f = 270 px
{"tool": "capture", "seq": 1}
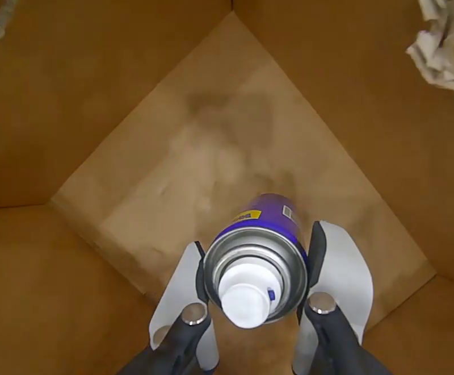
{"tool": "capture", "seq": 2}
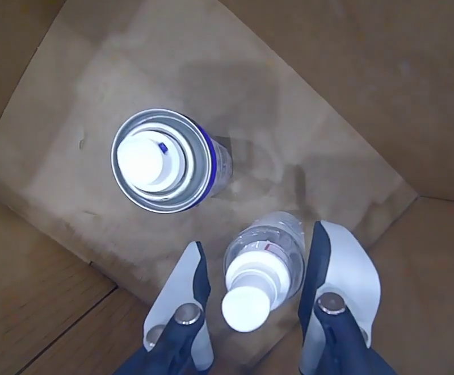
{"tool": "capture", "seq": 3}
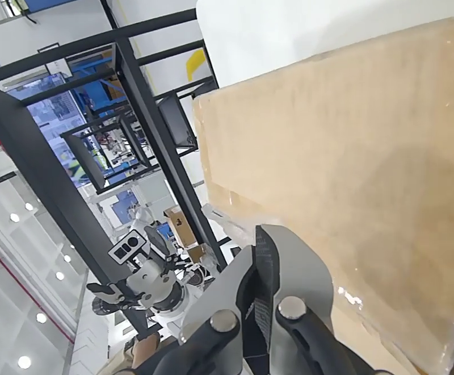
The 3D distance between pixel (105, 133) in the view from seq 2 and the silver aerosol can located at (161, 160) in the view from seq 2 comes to 5.6 inches.
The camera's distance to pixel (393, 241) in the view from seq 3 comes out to 4.1 inches.
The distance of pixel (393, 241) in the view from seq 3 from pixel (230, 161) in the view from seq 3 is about 6.9 inches.
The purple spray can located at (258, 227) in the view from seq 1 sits 4.1 inches from the camera.
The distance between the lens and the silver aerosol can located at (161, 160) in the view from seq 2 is 4.3 inches.
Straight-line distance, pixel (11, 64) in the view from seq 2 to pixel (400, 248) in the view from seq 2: 11.9 inches.
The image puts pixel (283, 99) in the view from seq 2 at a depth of 8.3 inches.
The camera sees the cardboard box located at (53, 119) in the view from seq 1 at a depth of 7.2 inches.
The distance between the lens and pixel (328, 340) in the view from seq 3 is 2.6 inches.
